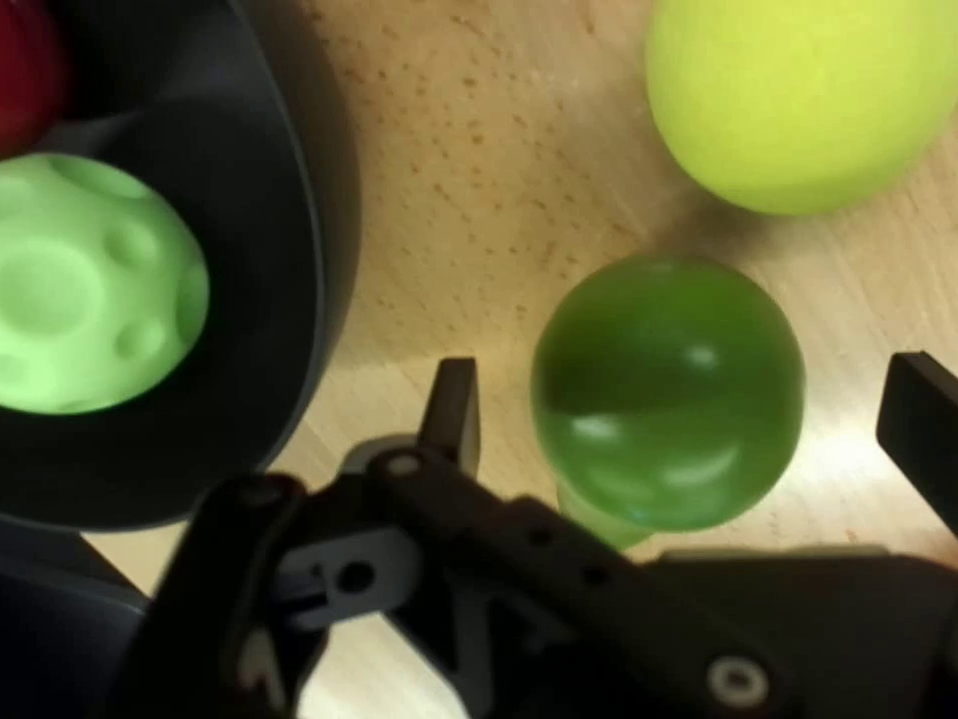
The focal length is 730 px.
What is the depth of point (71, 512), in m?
0.18
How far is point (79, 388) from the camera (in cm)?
17.4
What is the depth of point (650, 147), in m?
0.18
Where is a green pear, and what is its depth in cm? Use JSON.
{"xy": [669, 391], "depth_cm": 14.8}
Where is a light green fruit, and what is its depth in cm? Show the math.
Pixel: (64, 284)
Edges: (70, 155), (70, 414)
Apparent size = 414 − 155 = 259 px
Actual size ≈ 6.2 cm
Distance from the camera = focal length × actual size ÷ apparent size = 730 × 6.2 ÷ 259 = 17.5 cm
